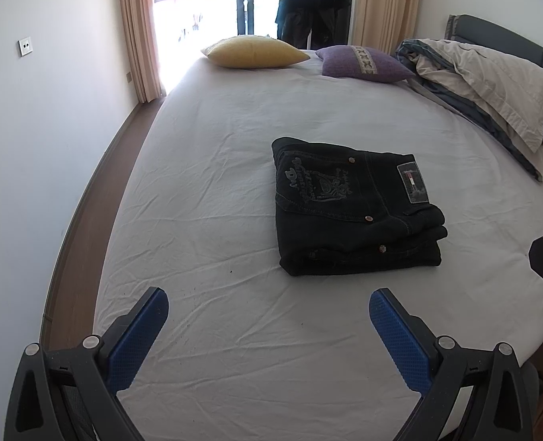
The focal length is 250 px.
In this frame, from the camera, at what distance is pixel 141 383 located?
154 mm

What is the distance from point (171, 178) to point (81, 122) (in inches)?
54.94

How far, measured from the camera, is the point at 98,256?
1.04 meters

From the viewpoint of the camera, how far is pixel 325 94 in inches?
20.30

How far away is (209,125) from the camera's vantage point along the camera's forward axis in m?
0.39

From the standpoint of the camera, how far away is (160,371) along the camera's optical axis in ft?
0.53

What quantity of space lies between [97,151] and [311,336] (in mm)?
1732

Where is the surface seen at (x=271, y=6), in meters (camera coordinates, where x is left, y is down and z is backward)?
(0.001, -1.933, -1.631)

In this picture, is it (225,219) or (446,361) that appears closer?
(446,361)

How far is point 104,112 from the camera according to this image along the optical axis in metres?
1.33

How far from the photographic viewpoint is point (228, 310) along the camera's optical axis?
0.20 meters

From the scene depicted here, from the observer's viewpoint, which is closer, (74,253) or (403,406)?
(403,406)

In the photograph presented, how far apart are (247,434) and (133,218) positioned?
0.25 meters

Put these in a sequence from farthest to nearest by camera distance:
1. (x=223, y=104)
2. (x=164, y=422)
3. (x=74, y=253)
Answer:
(x=74, y=253)
(x=223, y=104)
(x=164, y=422)

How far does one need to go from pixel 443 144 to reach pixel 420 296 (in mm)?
369

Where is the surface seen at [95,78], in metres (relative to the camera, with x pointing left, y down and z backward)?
(1.168, -0.943, -1.135)

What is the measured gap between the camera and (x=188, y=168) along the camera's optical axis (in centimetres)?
31.8

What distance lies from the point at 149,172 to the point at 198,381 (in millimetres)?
268

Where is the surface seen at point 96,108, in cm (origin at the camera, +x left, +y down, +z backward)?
(116.3, -74.7, -122.7)

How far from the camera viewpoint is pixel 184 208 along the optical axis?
272 millimetres

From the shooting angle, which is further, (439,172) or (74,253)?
(74,253)

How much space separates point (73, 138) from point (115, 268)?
137.7 centimetres

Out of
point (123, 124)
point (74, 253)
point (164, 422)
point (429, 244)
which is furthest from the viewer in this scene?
point (123, 124)
